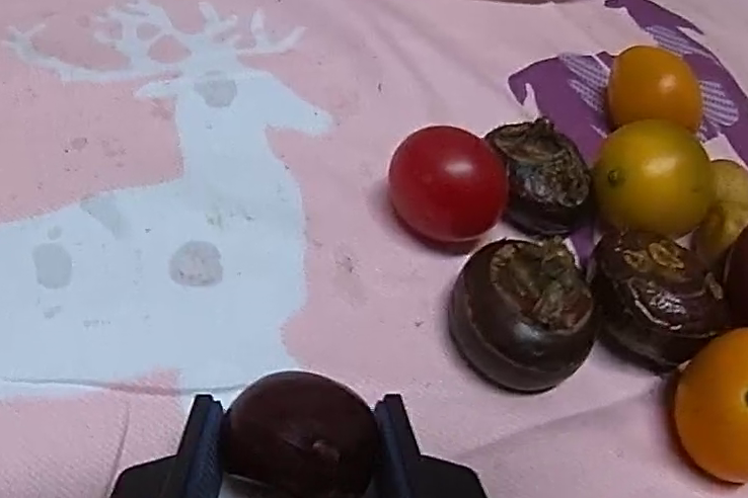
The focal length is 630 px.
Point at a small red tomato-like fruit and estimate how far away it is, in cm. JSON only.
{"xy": [446, 178], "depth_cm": 14.8}
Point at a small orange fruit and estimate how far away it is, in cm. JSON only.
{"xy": [745, 402], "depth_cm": 10.7}
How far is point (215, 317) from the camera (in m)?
0.143
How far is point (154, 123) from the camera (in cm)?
17.8
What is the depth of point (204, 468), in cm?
10.2
